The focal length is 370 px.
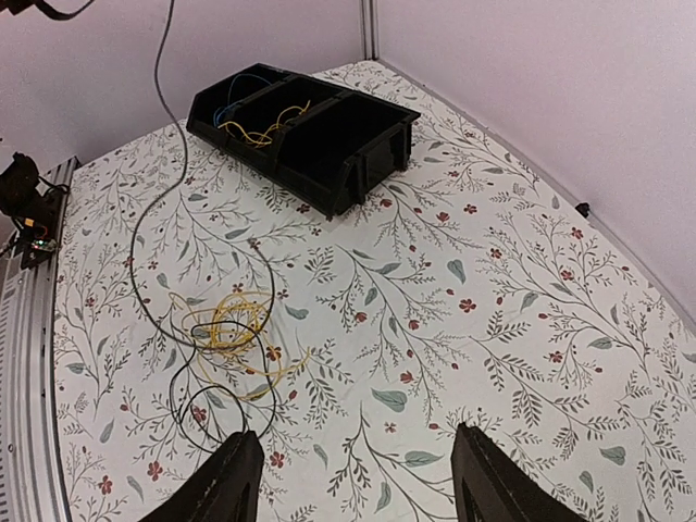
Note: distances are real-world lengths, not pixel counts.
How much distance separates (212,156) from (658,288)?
0.682 meters

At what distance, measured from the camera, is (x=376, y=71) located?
722 mm

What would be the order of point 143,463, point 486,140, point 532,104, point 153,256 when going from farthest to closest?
point 486,140 → point 532,104 → point 153,256 → point 143,463

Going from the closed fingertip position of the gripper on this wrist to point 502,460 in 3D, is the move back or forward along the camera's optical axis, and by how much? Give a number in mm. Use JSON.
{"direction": "back", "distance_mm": 23}

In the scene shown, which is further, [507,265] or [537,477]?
[507,265]

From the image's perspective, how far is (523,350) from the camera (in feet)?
1.078

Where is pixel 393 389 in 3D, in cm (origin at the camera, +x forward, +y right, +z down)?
(31.9, 3.9, 11.8)

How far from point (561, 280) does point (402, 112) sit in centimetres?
28.9

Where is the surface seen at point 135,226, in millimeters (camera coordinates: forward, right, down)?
(480, -313, -46)

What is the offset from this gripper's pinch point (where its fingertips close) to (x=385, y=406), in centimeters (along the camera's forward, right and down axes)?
(21.6, 3.0, 7.8)

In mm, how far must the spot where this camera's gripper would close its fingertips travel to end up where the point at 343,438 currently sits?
225

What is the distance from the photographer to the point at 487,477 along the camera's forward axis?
69 mm

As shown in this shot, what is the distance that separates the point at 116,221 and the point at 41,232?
15.3 centimetres

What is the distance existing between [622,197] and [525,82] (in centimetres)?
21.9

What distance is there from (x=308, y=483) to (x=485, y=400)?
0.563ft

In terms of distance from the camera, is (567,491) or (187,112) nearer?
(567,491)

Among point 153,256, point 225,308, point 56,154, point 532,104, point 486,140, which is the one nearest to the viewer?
point 225,308

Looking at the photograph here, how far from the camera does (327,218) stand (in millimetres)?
455

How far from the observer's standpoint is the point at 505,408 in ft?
0.971

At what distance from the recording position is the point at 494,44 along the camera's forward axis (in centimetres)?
48.3

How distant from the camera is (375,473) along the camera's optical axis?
0.894ft

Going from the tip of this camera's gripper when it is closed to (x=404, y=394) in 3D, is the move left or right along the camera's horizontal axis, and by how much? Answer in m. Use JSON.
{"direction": "right", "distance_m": 0.047}

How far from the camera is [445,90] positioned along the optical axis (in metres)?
0.652

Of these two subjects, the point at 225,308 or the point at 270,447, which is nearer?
the point at 270,447

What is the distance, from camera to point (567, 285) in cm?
36.9

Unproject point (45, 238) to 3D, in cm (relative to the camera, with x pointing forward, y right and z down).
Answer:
(46.8, -50.2, -3.2)

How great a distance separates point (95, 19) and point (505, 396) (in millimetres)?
872
